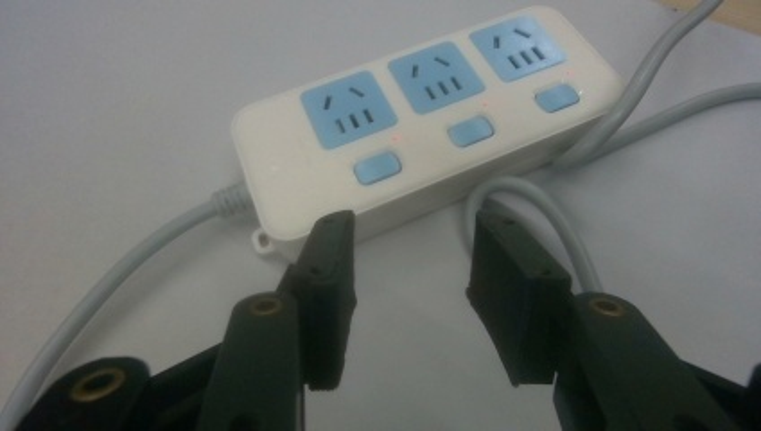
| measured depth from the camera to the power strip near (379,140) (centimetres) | 16.1 |
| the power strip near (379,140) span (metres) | 0.163 |
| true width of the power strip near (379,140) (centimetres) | 7.4 |
